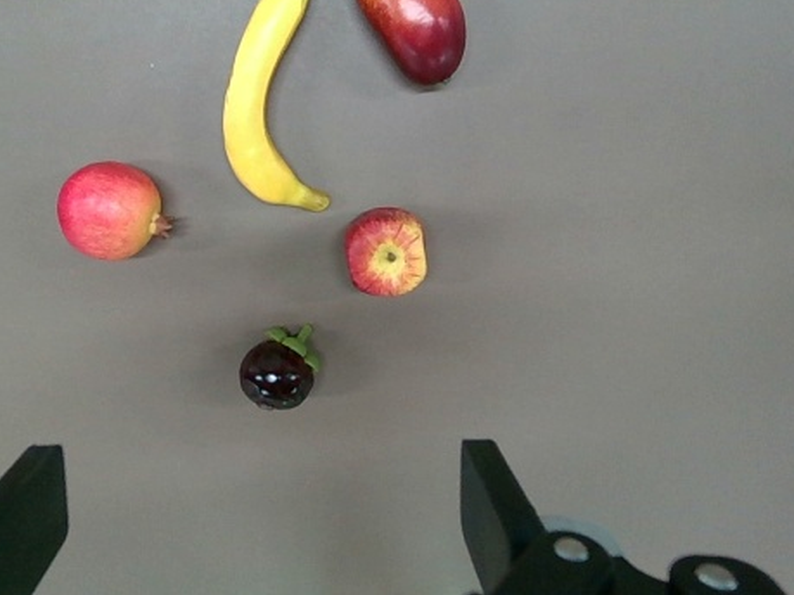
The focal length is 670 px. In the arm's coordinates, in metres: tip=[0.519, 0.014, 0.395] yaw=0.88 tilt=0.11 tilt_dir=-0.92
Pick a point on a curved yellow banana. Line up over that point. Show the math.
Curved yellow banana: pixel (260, 166)
Going straight down, the gripper lands at: (308, 189)
Offset right in the picture ≈ -0.038 m
Offset up in the picture ≈ 0.021 m
Picture right, in the arm's axes = (cos(yaw), sin(yaw)) = (cos(0.88), sin(0.88)) = (0.637, 0.771)
Picture up, in the arm's axes = (-sin(yaw), cos(yaw)) = (-0.771, 0.637)
Move = offset right × picture right + offset up × picture up = -0.038 × (0.637, 0.771) + 0.021 × (-0.771, 0.637) = (-0.040, -0.016) m
Target = tip + move = (0.519, 0.014) + (-0.040, -0.016) = (0.479, -0.002) m
Distance to move = √((-0.040)² + (-0.016)²) = 0.043 m
Lined up before the move (within 0.02 m)? 0.043 ≥ 0.02, so no
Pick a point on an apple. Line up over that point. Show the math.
Apple: pixel (383, 241)
Going straight down, the gripper lands at: (308, 189)
Offset right in the picture ≈ 0.056 m
Offset up in the picture ≈ -0.033 m
Picture right, in the arm's axes = (cos(yaw), sin(yaw)) = (cos(0.88), sin(0.88)) = (0.637, 0.771)
Picture up, in the arm's axes = (-sin(yaw), cos(yaw)) = (-0.771, 0.637)
Move = offset right × picture right + offset up × picture up = 0.056 × (0.637, 0.771) + (-0.033) × (-0.771, 0.637) = (0.061, 0.022) m
Target = tip + move = (0.519, 0.014) + (0.061, 0.022) = (0.580, 0.036) m
Distance to move = √(0.061² + 0.022²) = 0.065 m
Lined up before the move (within 0.02 m)? 0.065 ≥ 0.02, so no
